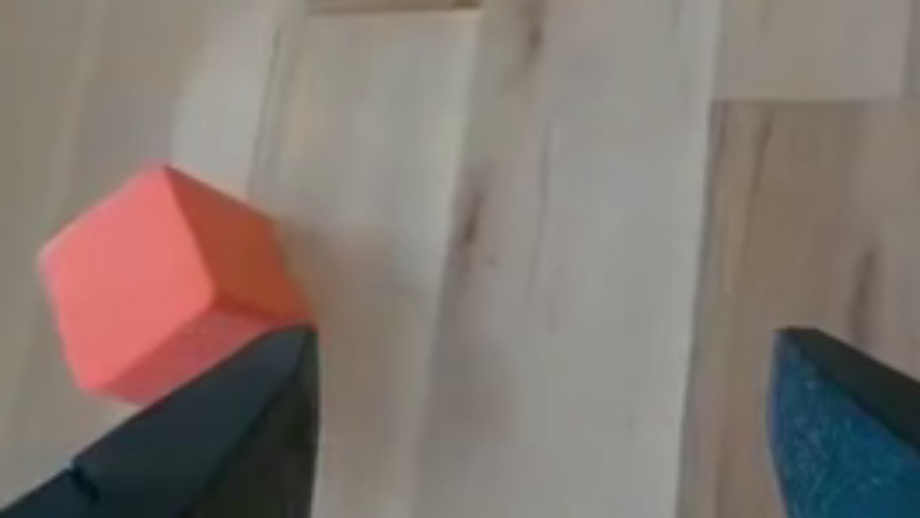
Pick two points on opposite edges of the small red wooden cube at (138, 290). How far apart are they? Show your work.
Actual span ≈ 4.3 cm
Endpoints: (58, 330), (275, 224)
Apparent span = √((275 - 58)² + (330 - 224)²) = 242 px
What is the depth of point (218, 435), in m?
0.08
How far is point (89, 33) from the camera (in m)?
0.25
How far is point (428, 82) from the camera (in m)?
0.21
